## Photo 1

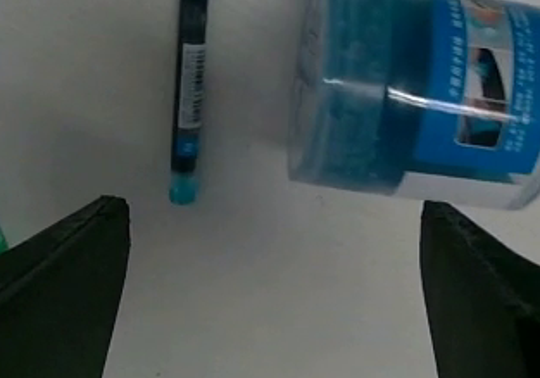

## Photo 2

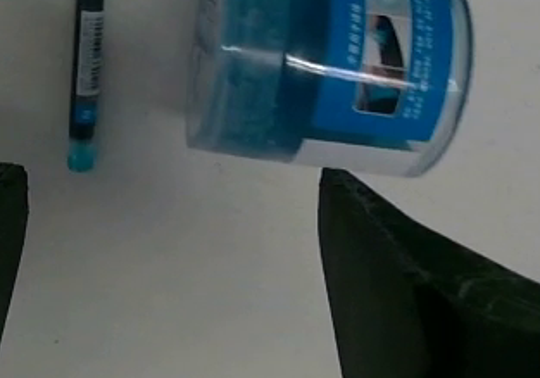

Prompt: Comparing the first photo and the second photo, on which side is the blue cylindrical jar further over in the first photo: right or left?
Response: right

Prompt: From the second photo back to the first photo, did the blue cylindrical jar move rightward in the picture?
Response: yes

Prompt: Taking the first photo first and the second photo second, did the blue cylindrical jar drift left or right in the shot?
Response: left

